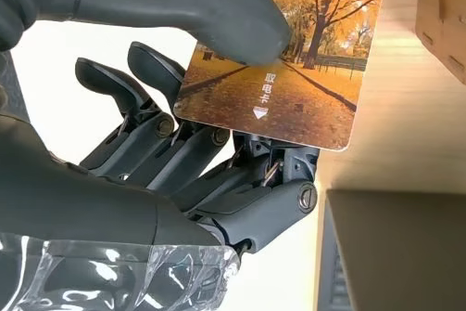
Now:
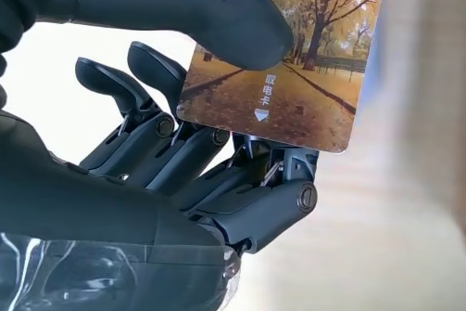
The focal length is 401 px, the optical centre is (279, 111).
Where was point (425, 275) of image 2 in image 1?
[391, 91]
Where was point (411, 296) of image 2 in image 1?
[382, 107]
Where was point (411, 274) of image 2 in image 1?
[381, 91]
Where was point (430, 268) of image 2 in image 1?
[394, 86]
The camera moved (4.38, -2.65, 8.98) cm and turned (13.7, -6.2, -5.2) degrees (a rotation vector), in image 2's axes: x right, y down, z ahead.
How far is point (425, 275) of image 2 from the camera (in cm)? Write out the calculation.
Match in image 1: (391, 91)
Lens distortion: small
Corrected for the turn = (391, 91) rotated by (-13.7, 6.2, 5.2) degrees = (439, 202)
Parallax in y = 202 - 275 = -73 px
Pixels from centre = 202 - 111 = 91 px
Depth = (focal length × move down - pixels from centre × move ahead) / parallax = (401 × (-2.65) - 91 × 8.98) / (-73) = (-1062.65 - 817.18) / (-73) = -1879.83 / (-73) = 25.8 cm
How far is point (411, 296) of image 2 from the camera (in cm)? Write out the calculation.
Match in image 1: (382, 107)
Lens distortion: small
Corrected for the turn = (382, 107) rotated by (-13.7, 6.2, 5.2) degrees = (429, 218)
Parallax in y = 218 - 296 = -78 px
Pixels from centre = 218 - 111 = 107 px
Depth = (focal length × move down - pixels from centre × move ahead) / parallax = (401 × (-2.65) - 107 × 8.98) / (-78) = (-1062.65 - 960.86) / (-78) = -2023.51 / (-78) = 25.9 cm
